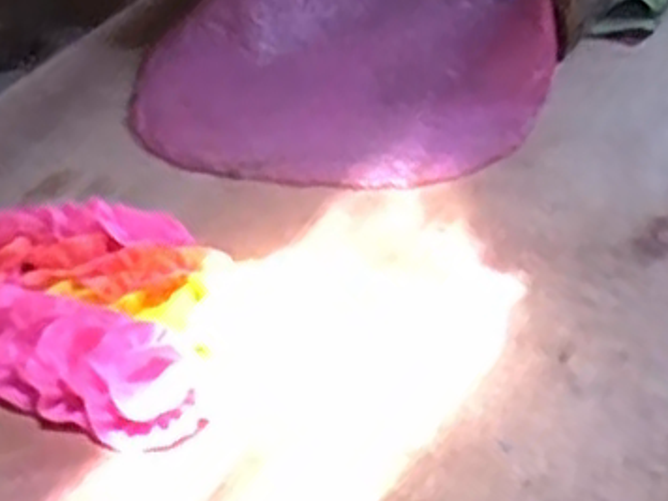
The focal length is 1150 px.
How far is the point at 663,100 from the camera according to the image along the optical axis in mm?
887

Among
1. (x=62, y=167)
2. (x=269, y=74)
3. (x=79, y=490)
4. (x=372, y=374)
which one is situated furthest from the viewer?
(x=269, y=74)

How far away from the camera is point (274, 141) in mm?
876

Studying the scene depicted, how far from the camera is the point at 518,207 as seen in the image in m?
0.78

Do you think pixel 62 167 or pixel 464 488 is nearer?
pixel 464 488

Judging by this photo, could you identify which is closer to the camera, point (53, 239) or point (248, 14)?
point (53, 239)

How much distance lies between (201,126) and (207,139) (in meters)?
0.02

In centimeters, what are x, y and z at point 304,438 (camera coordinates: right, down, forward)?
(-1.5, 9.8, 60.6)

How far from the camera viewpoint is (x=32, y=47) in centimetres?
123.5

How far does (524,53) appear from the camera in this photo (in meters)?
0.92

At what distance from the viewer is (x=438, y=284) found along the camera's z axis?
70.4 cm

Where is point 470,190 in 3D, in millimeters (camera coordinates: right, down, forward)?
(93, -41, 792)

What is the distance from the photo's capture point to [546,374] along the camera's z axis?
66.1cm

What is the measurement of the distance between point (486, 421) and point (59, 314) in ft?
0.81

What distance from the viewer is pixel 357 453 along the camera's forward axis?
0.60 meters

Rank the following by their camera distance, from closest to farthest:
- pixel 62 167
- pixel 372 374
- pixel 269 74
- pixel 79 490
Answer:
pixel 79 490
pixel 372 374
pixel 62 167
pixel 269 74

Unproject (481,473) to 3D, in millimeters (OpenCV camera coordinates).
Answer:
(75, 114, 598)

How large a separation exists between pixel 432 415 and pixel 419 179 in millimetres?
243

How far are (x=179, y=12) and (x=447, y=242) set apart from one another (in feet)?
1.37

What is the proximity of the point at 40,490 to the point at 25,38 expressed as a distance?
29.55 inches

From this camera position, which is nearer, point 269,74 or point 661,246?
point 661,246

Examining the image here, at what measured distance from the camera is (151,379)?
0.63 meters

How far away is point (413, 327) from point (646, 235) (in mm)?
189
